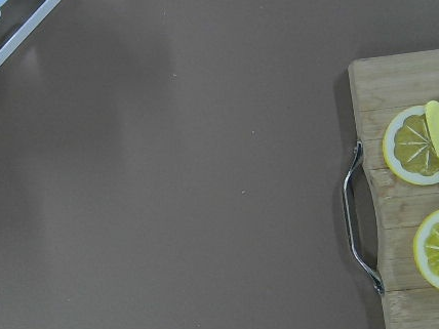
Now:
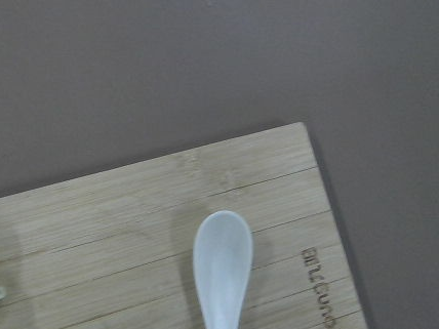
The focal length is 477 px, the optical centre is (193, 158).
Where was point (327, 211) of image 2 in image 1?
out of view
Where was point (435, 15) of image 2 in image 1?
out of view
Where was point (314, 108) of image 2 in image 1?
out of view
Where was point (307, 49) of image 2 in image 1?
out of view
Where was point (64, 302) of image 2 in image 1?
out of view
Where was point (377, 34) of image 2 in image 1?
out of view
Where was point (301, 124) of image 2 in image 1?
out of view
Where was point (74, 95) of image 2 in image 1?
out of view
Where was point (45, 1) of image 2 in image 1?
out of view
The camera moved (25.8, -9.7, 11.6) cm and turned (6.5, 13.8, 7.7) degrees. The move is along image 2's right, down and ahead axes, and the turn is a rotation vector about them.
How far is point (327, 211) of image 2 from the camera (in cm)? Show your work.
Same point in image 1: out of view, so can't triangulate
Estimated depth ≈ 32.2 cm
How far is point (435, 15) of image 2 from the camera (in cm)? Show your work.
Same point in image 1: out of view, so can't triangulate
Estimated depth ≈ 38.2 cm
